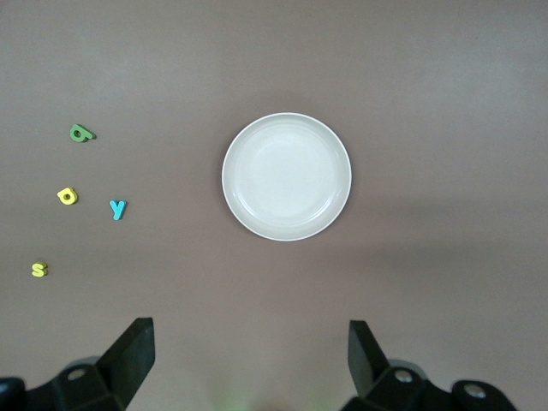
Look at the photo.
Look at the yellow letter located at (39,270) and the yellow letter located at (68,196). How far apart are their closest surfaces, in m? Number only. 0.12
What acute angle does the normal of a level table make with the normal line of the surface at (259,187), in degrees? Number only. 3
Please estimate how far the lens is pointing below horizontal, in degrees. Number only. 77
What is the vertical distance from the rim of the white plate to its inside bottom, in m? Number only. 0.02
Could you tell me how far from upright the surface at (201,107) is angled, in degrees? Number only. 90
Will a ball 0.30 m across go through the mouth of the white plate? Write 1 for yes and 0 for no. 0
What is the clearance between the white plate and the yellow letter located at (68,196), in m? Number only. 0.24
